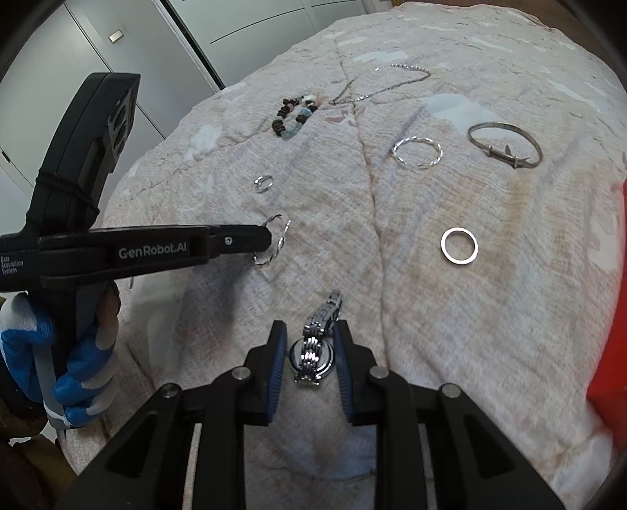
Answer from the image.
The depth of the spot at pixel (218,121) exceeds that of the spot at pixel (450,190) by 19.5 cm.
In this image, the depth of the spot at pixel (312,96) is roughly 23.1 cm.
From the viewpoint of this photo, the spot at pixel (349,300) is 12.7 cm away.
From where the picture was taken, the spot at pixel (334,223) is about 15.4 cm away.
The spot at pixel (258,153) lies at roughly 22.7 cm from the camera.
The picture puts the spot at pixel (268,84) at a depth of 34.6 cm.
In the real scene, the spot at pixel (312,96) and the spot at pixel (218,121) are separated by 18.0 cm, point to point.
